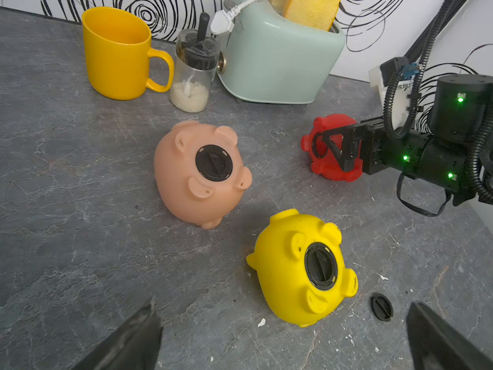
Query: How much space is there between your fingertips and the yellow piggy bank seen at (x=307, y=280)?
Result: Approximately 7.3 inches.
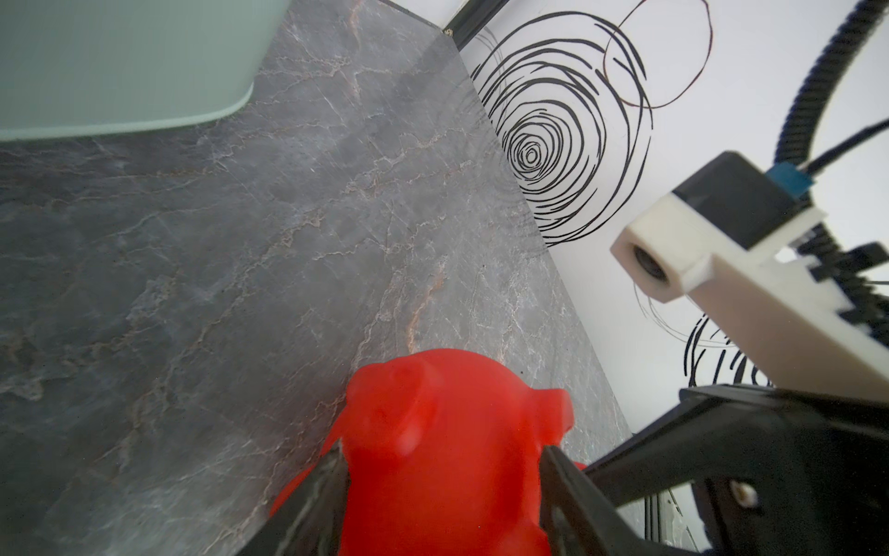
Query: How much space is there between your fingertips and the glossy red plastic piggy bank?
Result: Approximately 0.4 inches.
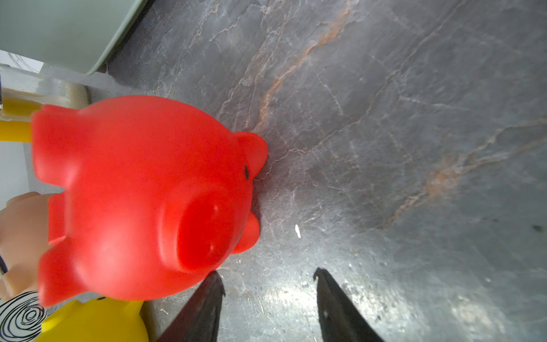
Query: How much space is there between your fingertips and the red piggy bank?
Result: Approximately 2.8 inches.
